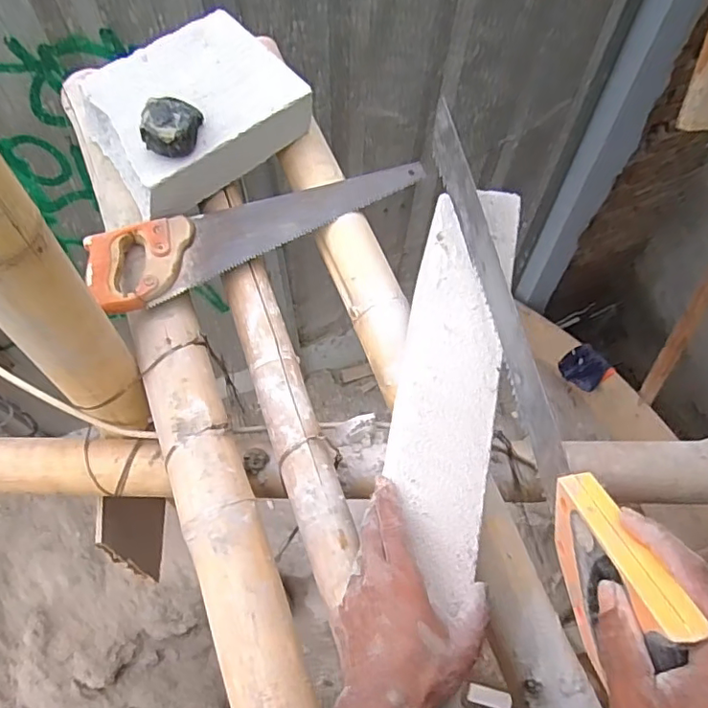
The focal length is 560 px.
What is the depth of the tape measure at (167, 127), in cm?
70.7
